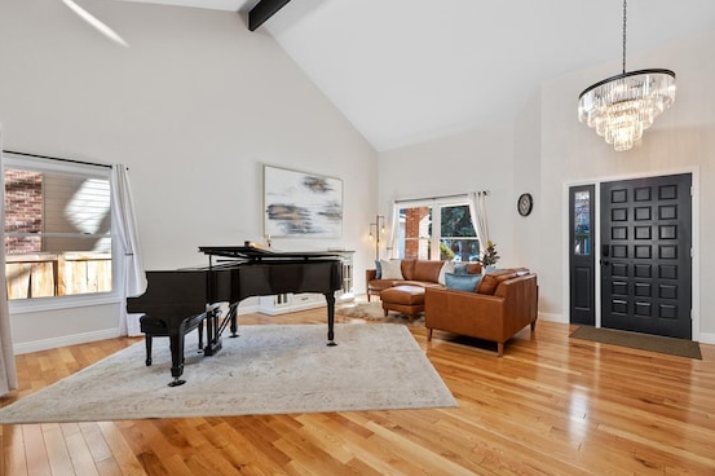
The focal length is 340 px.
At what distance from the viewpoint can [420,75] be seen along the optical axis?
561 cm

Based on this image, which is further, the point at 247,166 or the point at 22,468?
the point at 247,166

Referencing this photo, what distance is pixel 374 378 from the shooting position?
2885mm

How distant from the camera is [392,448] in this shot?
1.93 metres

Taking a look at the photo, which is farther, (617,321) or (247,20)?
(247,20)

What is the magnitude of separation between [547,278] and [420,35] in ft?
12.9

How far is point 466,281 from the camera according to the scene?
385cm

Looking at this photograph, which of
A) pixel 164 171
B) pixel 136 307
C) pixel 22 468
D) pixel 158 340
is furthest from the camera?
pixel 164 171

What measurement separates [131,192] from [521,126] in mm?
5846

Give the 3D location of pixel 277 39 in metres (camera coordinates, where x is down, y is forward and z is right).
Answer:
(-3.39, 5.98, -1.36)

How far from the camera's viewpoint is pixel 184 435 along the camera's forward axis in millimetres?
2117

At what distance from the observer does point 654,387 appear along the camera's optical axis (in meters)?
2.64

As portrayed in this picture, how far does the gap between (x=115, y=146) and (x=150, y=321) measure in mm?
2508

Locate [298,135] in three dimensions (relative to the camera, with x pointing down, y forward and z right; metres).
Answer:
(-1.88, 6.38, -1.08)

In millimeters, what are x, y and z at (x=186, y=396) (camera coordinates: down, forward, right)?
(1179, 2597, -1262)

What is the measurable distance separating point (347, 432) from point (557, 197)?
172 inches

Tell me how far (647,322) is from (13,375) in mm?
6335

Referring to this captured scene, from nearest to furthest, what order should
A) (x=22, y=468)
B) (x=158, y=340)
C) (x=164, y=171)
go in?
(x=22, y=468) < (x=158, y=340) < (x=164, y=171)

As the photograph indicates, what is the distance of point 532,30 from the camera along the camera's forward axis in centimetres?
428

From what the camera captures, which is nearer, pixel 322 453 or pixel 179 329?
pixel 322 453

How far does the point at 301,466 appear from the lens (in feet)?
5.92

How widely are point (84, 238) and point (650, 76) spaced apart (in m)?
6.11

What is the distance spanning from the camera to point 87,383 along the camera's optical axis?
2853 millimetres
